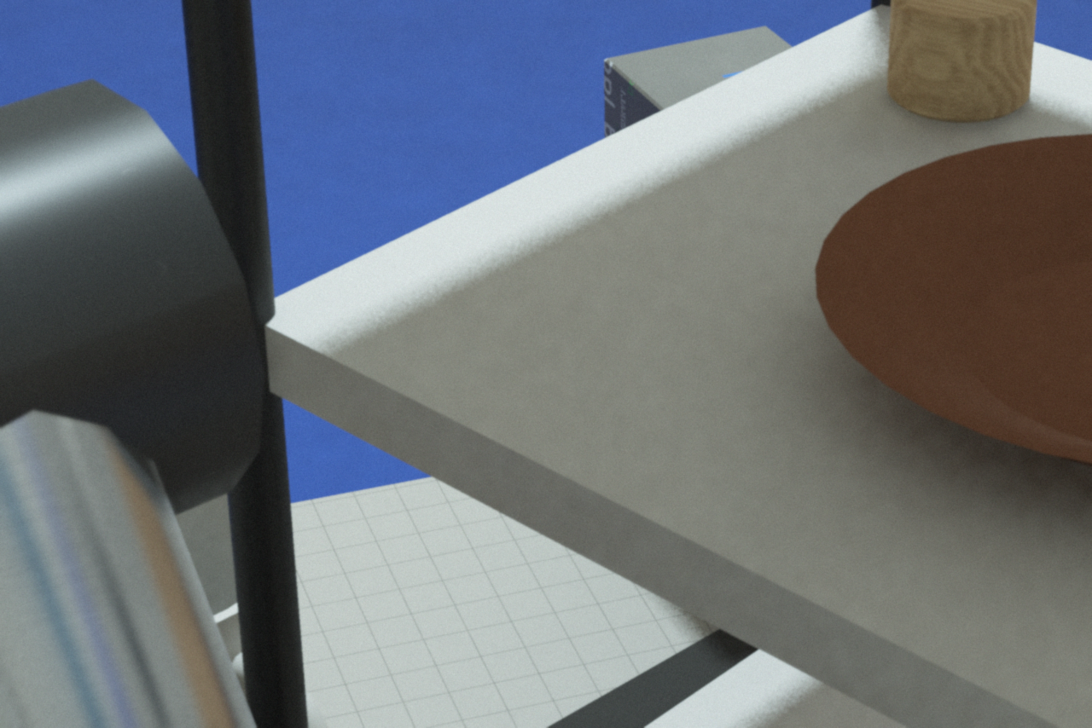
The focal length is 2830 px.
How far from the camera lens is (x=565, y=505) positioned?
579 mm

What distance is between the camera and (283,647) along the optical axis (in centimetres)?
67.6

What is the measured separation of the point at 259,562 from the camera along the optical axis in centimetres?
66.2

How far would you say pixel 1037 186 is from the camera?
0.650 meters

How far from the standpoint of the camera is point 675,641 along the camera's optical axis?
34.90 inches

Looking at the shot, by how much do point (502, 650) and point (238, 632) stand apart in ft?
0.511

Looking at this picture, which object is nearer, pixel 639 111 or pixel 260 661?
pixel 260 661

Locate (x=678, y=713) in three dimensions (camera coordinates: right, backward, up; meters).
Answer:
(0.039, -0.822, -0.102)

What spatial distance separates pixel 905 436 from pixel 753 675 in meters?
0.263

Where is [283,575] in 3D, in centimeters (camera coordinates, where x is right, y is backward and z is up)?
(-6.2, -66.6, -5.0)

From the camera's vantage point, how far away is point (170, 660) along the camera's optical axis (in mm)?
402

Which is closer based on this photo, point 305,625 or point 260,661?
point 260,661

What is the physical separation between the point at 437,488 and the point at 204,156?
0.367m

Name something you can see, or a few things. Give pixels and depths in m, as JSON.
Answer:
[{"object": "cylinder", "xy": [961, 57], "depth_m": 0.702}]

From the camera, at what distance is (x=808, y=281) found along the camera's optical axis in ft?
2.111

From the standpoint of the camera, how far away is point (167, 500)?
0.424 m

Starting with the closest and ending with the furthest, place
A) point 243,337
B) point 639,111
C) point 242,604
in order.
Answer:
point 243,337, point 242,604, point 639,111

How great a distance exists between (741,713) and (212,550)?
160 millimetres
